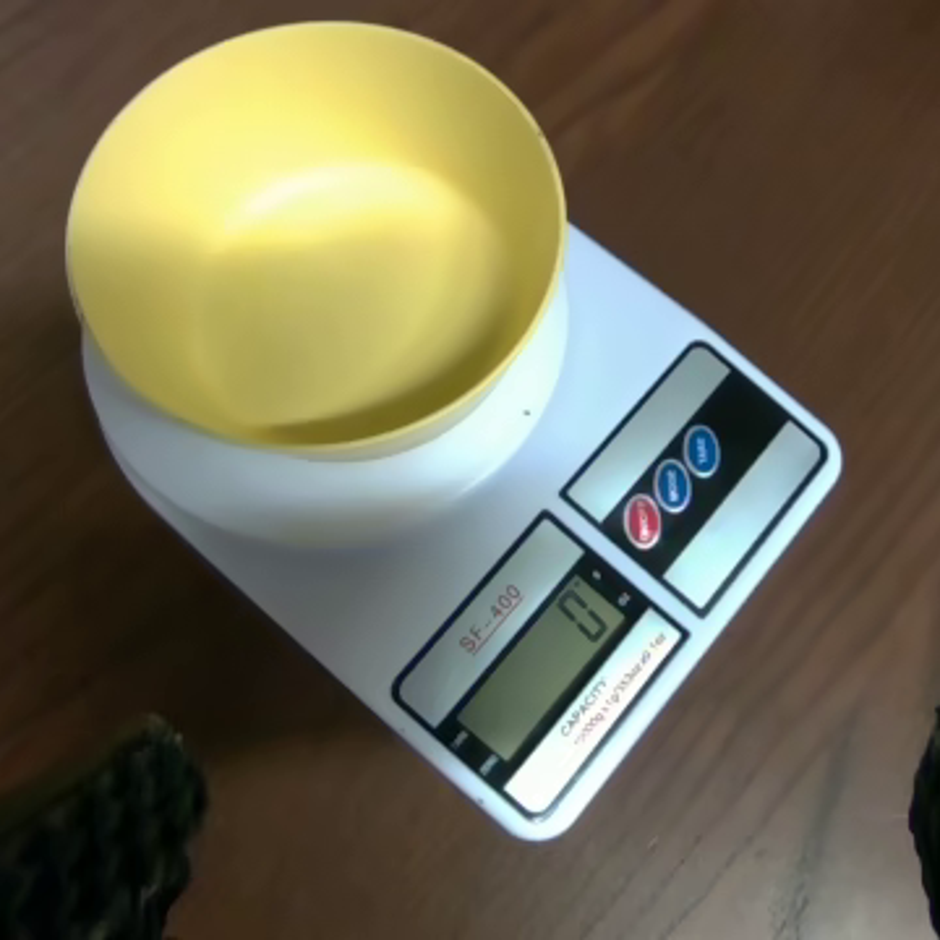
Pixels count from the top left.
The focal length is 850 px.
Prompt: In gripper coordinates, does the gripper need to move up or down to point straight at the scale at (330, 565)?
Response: down

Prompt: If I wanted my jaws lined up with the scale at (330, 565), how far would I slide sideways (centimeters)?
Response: left by 6.6 cm

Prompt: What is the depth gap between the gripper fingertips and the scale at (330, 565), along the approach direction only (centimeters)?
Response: 13.1 cm

